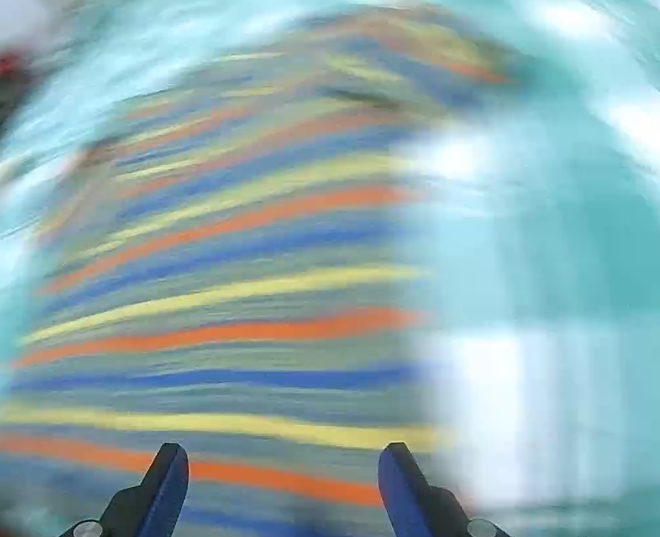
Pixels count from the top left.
What distance is the spot at pixel 98,290 from the camera at?
a: 85mm
b: 158mm
c: 292mm
c: 292mm
Say the depth of the spot at pixel 269,87.
a: 365mm
b: 800mm
a: 365mm
in the picture how much farther away the spot at pixel 186,184 is than the spot at pixel 88,357
a: 42mm
b: 118mm
c: 26mm
d: 71mm
d: 71mm
How far does the camera sit from the spot at pixel 469,59?
a: 293mm
b: 159mm
a: 293mm
Distance of the spot at pixel 305,8 from the lens?
a: 952mm
b: 245mm
c: 124mm
d: 483mm
d: 483mm
Find out if the spot at pixel 323,78 is farther than 100mm from the camera
a: No
b: Yes
b: Yes
How distant is the spot at pixel 323,78 from the spot at pixel 98,290?
a: 265mm
b: 166mm
c: 65mm
d: 104mm
a: 265mm
Tell me how far it is between the spot at pixel 305,8 and the spot at pixel 88,357.
a: 2011mm
b: 510mm
c: 3994mm
d: 1012mm
b: 510mm
